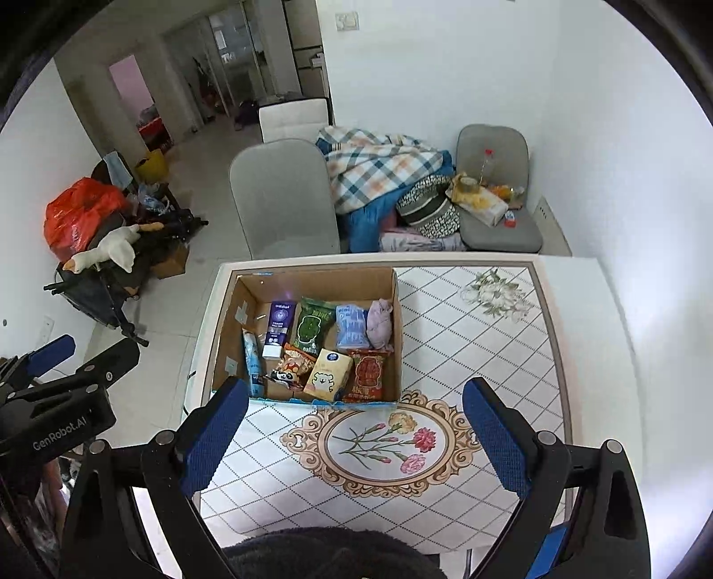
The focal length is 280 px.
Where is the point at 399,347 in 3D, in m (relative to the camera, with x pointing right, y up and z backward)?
(0.075, -0.075, -0.446)

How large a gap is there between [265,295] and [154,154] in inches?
135.25

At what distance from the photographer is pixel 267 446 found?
0.471m

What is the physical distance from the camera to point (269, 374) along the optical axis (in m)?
0.494

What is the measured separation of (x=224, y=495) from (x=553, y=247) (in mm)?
1392

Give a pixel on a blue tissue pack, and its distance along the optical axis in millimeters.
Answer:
[351, 326], 530 millimeters

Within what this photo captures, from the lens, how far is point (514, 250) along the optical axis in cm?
104.7

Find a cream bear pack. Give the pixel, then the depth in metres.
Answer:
(328, 373), 0.485 metres

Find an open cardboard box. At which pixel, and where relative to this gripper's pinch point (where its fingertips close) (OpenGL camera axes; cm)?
[231,320], offset (-25.1, -0.2, -39.3)

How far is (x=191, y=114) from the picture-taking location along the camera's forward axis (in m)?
3.163

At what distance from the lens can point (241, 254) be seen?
1.722 m

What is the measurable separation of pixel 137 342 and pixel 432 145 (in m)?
2.108

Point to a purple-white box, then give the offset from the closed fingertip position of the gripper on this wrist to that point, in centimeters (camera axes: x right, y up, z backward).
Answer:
[279, 329], offset (-16.1, -2.2, -44.3)

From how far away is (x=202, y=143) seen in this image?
302.9 cm

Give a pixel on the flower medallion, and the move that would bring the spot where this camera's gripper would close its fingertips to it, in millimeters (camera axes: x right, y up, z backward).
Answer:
[383,441], offset (54, -221, -333)

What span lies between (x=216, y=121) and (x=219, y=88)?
688 millimetres

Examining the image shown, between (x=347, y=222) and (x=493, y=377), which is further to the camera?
(x=347, y=222)

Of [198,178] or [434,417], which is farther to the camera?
[198,178]

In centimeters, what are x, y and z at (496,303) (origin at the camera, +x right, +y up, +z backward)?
(33.2, -0.4, -57.9)

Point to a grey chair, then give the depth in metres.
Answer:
[283,200], 0.972 metres

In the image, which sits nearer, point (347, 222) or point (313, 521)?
point (313, 521)

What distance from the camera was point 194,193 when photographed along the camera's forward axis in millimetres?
2260

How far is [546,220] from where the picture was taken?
3.187ft
